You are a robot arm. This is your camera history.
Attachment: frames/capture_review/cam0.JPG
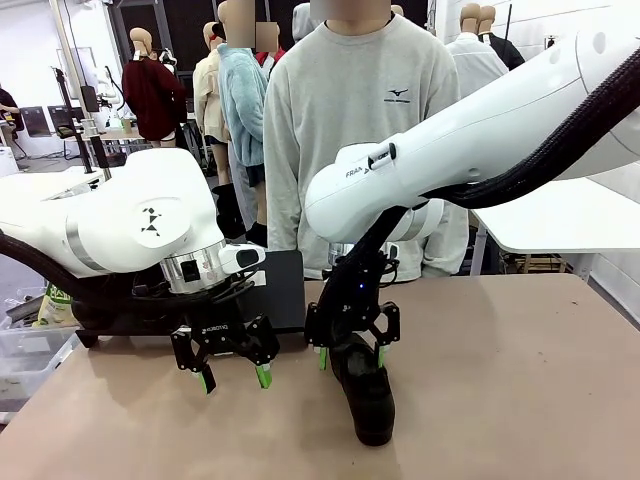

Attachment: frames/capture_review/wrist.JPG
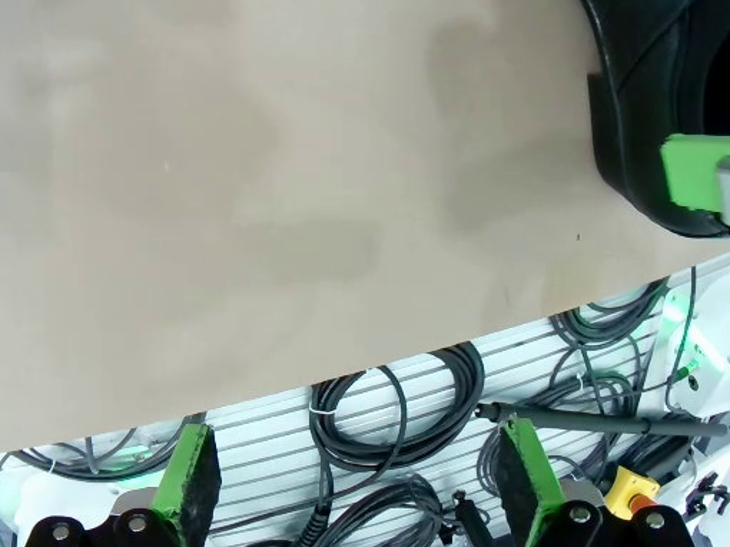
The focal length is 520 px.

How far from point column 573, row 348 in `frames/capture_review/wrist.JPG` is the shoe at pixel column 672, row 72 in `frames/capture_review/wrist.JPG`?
423 millimeters
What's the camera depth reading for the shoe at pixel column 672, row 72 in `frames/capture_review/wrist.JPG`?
169 millimeters
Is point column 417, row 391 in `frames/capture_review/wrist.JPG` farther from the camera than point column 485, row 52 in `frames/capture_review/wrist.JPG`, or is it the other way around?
point column 417, row 391 in `frames/capture_review/wrist.JPG`
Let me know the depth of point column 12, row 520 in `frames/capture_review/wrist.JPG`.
449 millimeters
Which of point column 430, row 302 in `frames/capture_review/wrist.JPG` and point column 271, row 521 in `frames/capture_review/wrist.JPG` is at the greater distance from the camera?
point column 271, row 521 in `frames/capture_review/wrist.JPG`
